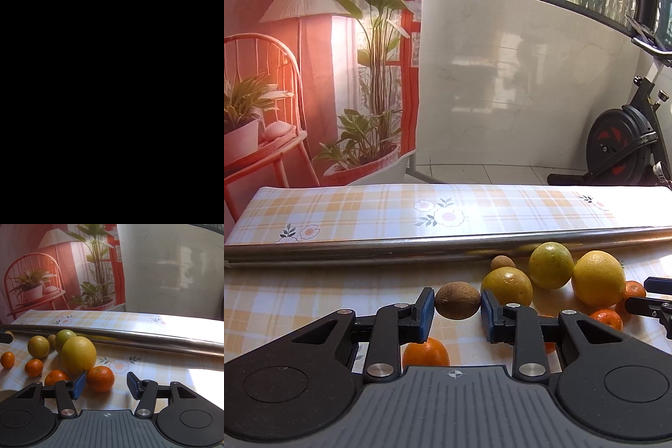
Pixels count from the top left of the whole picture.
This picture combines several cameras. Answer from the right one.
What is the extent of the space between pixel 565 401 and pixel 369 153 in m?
0.954

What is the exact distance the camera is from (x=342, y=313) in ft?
0.300

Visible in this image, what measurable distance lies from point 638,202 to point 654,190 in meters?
0.129

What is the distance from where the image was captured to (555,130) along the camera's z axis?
1334 mm

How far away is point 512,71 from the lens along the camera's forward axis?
1.095 m

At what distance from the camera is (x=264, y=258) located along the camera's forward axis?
0.229 m

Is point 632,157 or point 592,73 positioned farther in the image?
point 592,73

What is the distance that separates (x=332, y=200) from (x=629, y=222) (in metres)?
0.468

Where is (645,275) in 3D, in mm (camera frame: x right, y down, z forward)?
(264, 66, 266)

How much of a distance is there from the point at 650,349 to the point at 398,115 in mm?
1010

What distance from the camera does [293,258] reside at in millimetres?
235

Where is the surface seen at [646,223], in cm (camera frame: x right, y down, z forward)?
(34.6, -0.4, 35.4)

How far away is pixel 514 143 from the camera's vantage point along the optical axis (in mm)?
1375

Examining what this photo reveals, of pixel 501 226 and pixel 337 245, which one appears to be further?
pixel 501 226

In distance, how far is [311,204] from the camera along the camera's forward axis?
1.102 feet

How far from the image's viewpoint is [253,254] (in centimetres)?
22.7

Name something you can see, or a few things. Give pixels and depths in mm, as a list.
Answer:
- long steel pole (357, 250): 245 mm
- small brown fuzzy kiwi (457, 300): 140 mm
- counter (288, 303): 212 mm

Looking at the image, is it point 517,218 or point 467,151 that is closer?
point 517,218
